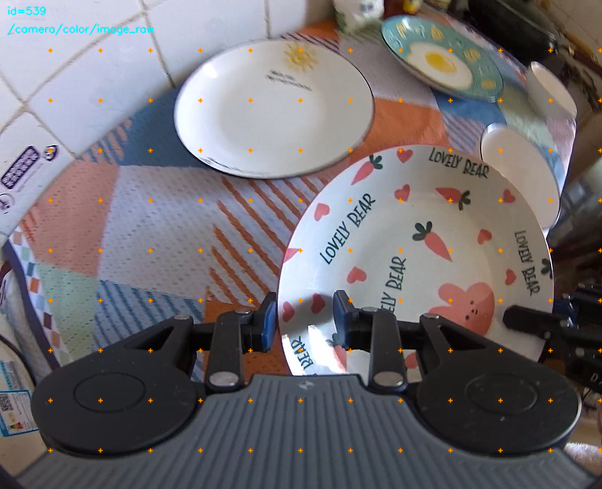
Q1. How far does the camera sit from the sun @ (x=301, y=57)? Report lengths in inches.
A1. 11.5

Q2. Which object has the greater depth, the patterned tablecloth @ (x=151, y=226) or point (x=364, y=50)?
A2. point (x=364, y=50)

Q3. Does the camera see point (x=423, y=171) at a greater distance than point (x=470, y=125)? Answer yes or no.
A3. no

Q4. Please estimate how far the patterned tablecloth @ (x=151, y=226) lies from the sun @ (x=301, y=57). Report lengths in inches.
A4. 10.0

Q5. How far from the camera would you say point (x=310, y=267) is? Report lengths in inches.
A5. 6.3

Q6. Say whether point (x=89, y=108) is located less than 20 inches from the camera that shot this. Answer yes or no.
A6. yes

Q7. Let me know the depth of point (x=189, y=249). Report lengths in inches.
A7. 9.5

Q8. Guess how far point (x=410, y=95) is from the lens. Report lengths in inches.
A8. 12.1

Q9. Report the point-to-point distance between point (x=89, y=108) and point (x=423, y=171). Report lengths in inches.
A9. 13.2

